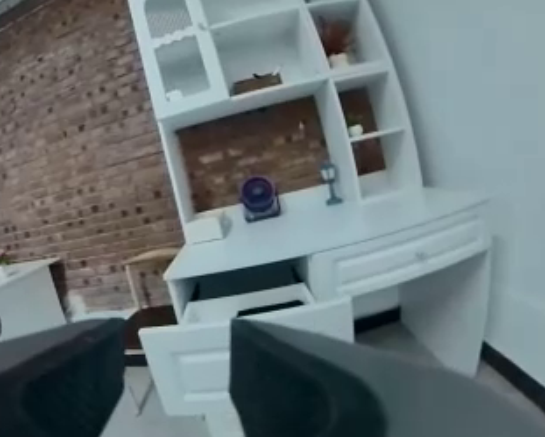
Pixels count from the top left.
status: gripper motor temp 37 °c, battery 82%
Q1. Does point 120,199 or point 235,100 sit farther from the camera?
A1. That's point 120,199.

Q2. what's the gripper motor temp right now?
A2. the gripper motor is at 37 °c.

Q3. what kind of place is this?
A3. it's an indoor room with furniture against the walls.

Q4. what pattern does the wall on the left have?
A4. reddish-brown brickwork

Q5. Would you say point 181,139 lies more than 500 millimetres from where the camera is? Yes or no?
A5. yes

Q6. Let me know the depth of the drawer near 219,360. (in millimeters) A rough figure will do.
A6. About 469 millimetres from the camera.

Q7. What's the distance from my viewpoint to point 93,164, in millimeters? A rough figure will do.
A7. Approximately 1169 millimetres.

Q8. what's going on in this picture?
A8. a tilted view of a white desk with shelves above it and an open drawer, with dark gripper fingers in the foreground.

